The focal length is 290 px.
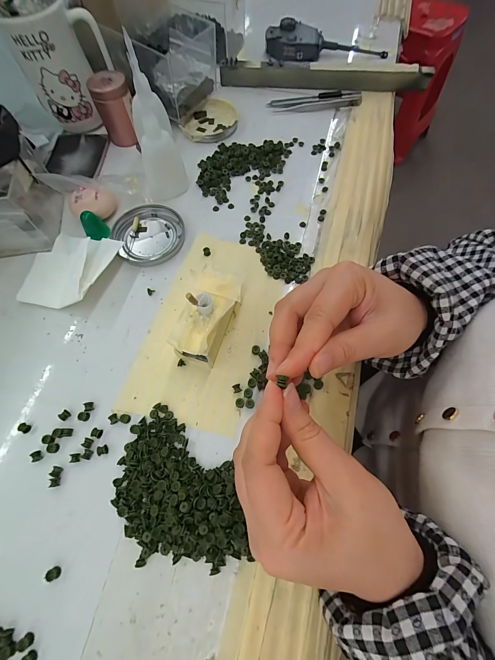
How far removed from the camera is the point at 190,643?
0.607ft

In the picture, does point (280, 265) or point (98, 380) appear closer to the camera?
point (98, 380)

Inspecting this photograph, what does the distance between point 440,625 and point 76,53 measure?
1.907ft

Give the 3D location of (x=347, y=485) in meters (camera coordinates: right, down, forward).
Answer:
(0.050, 0.078, 0.144)

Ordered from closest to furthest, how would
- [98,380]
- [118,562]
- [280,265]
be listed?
1. [118,562]
2. [98,380]
3. [280,265]

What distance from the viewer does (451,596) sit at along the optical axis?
130 mm

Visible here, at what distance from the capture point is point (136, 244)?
31.6 centimetres

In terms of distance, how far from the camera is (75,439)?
0.768 feet

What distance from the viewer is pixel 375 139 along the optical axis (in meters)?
0.377

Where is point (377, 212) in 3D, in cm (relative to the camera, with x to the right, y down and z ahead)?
(14.8, -13.4, 32.5)

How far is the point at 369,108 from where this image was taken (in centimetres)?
40.1

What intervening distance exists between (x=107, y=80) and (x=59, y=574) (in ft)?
1.555

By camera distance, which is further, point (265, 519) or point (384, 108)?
point (384, 108)

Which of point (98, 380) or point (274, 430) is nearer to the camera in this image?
point (274, 430)

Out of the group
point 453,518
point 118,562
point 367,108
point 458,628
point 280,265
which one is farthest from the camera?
point 367,108

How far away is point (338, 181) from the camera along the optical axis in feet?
1.103

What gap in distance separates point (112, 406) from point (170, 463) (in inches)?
2.86

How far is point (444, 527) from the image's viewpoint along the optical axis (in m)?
0.172

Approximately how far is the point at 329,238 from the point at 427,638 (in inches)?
11.70

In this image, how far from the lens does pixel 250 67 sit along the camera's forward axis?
0.406 metres

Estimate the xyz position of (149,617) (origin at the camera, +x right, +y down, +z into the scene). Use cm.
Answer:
(-6.5, 19.2, 19.2)

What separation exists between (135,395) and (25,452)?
94 millimetres

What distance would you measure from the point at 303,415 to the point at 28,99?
19.52 inches
